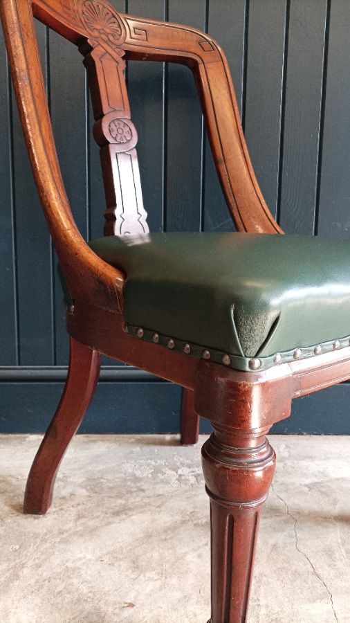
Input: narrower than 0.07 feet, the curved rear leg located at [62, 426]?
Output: no
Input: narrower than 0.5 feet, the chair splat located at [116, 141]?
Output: yes
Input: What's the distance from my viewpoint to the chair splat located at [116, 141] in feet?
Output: Somewhere near 4.7 feet.
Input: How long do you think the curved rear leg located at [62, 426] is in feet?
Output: 1.1 feet or so.
